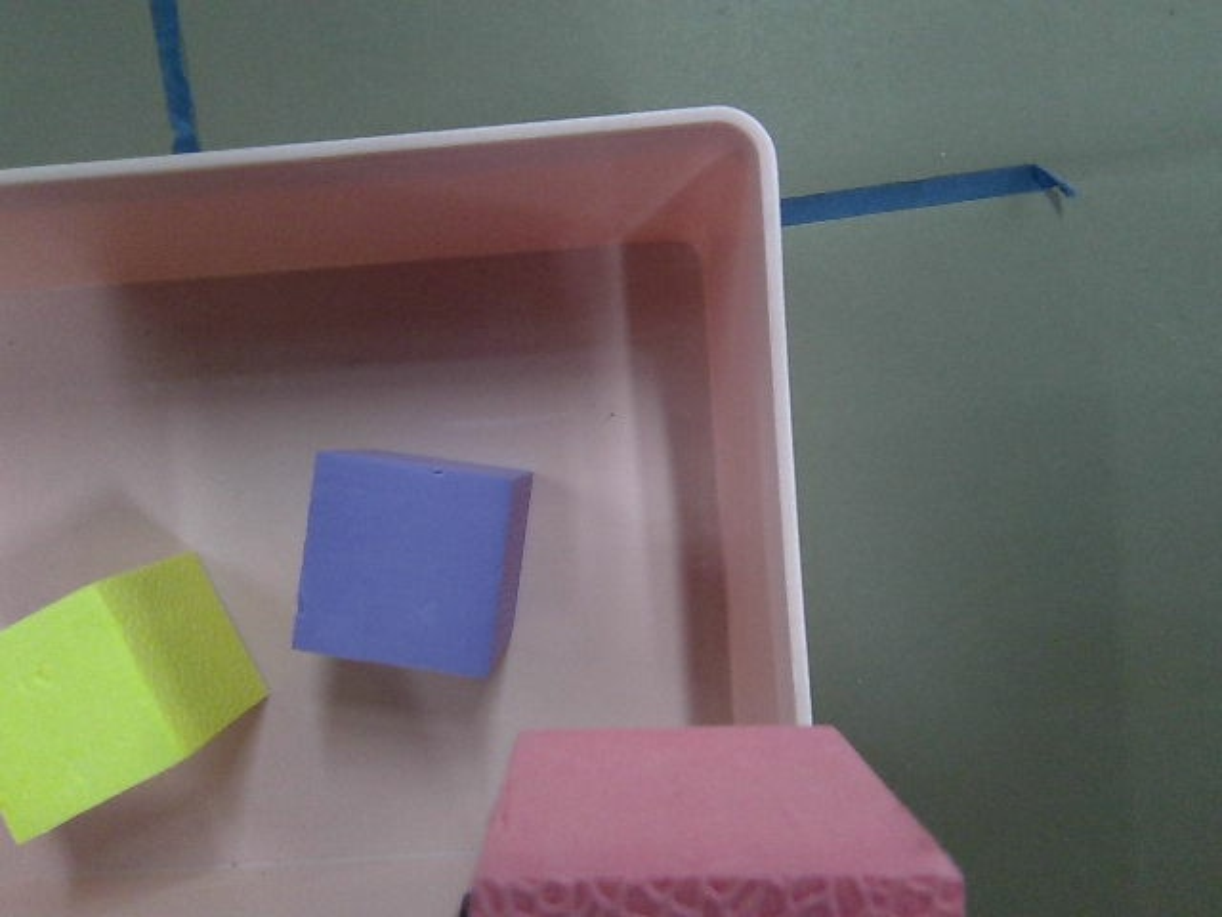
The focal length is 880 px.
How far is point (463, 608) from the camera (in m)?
0.27
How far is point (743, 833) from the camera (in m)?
0.10
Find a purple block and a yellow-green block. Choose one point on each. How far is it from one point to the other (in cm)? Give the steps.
Purple block: at (413, 539), depth ≈ 26.6 cm
Yellow-green block: at (128, 669), depth ≈ 27.1 cm
Difference in the image plane ≈ 9.7 cm
Depth difference = 27.1 − 26.6 = 0.5 cm
Total distance = √(difference in the image plane² + depth difference²) = √(9.7² + 0.5²) = 9.7 cm
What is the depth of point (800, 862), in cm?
9.2
